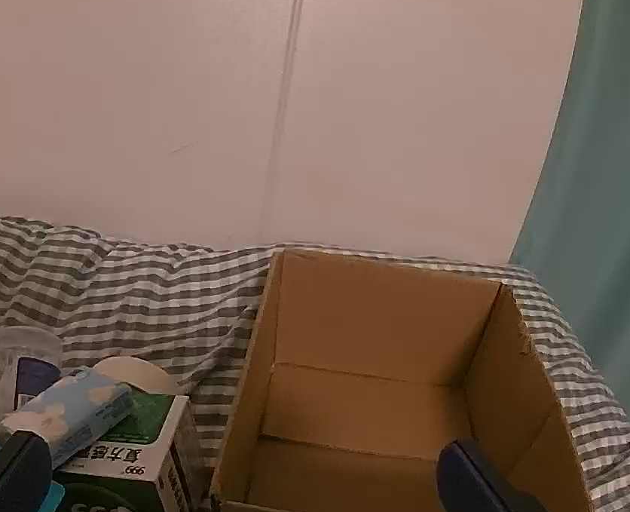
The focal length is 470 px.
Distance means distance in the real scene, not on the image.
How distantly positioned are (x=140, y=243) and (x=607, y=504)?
1.782 feet

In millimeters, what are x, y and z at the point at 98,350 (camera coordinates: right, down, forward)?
(-188, 81, 367)

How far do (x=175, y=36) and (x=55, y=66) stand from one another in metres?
0.131

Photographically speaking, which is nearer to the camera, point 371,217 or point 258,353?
point 258,353

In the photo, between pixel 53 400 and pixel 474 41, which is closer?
pixel 53 400

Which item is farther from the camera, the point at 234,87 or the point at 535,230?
the point at 535,230

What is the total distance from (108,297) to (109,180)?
142 millimetres

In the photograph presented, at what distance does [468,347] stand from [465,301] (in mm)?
44

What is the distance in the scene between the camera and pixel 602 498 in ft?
0.948

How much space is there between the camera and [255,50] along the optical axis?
428 mm

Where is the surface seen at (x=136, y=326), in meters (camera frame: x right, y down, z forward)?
(-0.161, 0.062, 0.393)

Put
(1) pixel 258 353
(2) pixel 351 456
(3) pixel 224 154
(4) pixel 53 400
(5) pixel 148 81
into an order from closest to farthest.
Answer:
(4) pixel 53 400 → (1) pixel 258 353 → (2) pixel 351 456 → (5) pixel 148 81 → (3) pixel 224 154

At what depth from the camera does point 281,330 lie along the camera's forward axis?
0.370m

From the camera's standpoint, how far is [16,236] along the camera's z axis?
0.418 m

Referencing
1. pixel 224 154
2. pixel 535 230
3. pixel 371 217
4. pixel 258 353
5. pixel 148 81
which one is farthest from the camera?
pixel 535 230

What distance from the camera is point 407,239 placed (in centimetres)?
55.3

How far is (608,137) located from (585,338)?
0.404 metres

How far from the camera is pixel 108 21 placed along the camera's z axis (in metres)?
0.388

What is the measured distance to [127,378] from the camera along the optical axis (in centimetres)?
27.8

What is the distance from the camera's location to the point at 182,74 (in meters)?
0.429

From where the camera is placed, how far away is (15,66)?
1.272ft

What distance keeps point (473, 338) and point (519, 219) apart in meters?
0.265

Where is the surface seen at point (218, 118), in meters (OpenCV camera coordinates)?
(-0.096, -0.144, 0.457)
